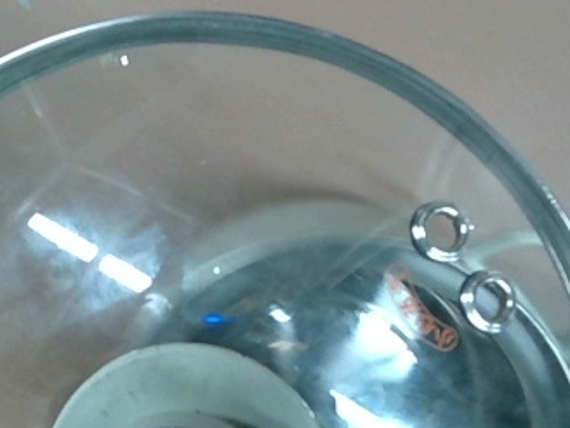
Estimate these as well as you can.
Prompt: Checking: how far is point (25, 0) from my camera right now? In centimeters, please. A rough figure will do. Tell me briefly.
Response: Point (25, 0) lies at roughly 42 centimeters from the camera.

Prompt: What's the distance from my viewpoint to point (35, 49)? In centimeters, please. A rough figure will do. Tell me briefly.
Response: Looking through the camera, point (35, 49) is about 18 centimeters away.

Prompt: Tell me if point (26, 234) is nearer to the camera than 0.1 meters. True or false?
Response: False

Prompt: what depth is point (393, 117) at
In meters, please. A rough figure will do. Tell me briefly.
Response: The camera is separated from point (393, 117) by 0.40 meters.

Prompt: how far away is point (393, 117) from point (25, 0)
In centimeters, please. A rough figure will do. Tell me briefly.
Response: The actual distance between point (25, 0) and point (393, 117) is close to 24 centimeters.

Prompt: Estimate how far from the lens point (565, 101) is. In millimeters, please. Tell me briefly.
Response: Relative to the camera, point (565, 101) sits at a depth of 441 millimeters.

